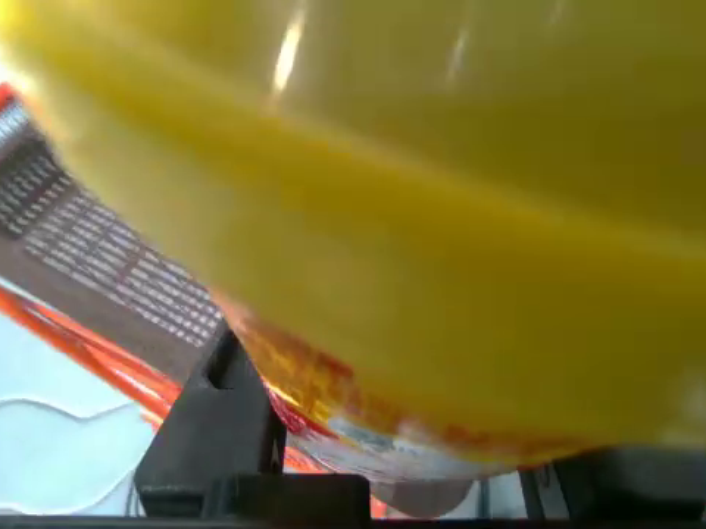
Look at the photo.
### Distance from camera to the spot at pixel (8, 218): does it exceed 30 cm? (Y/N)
Y

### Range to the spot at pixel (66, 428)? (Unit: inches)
about 36.9 in

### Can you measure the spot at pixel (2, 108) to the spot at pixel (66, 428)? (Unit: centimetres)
about 71.9 cm

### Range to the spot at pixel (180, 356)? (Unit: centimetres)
about 37.8 cm

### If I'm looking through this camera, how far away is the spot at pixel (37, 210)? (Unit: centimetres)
about 43.9 cm

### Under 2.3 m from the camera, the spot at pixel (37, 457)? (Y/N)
Y

